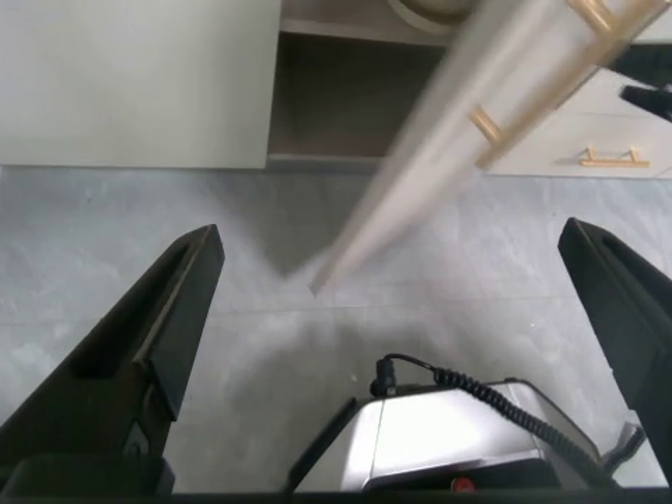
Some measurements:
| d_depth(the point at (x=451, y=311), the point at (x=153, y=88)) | 33 centimetres |
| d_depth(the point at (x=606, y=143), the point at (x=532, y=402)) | 14 centimetres |
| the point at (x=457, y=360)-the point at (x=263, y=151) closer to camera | the point at (x=263, y=151) |
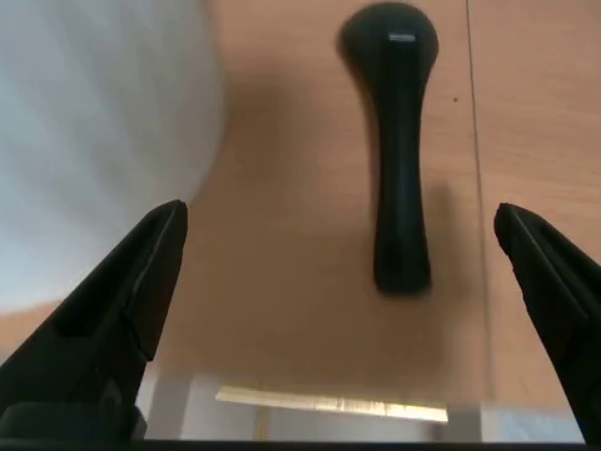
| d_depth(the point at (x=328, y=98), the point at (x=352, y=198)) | 3 centimetres |
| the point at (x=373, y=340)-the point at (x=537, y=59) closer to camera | the point at (x=373, y=340) |
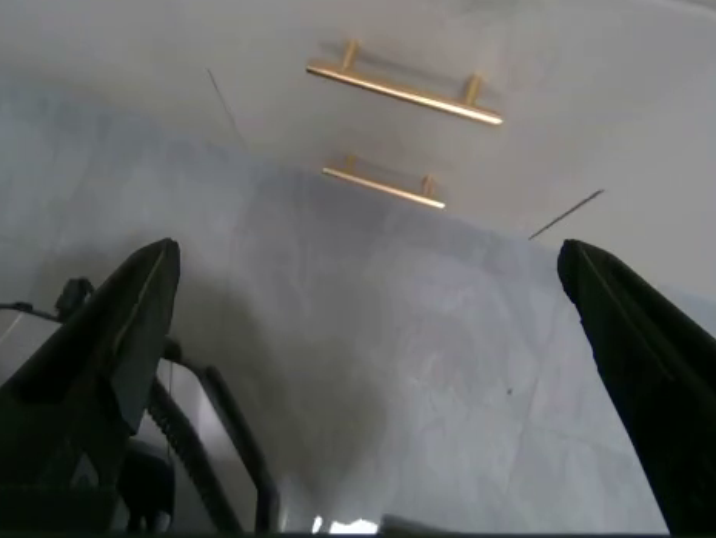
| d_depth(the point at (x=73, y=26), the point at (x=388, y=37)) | 12 centimetres |
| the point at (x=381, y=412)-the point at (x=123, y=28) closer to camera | the point at (x=123, y=28) |
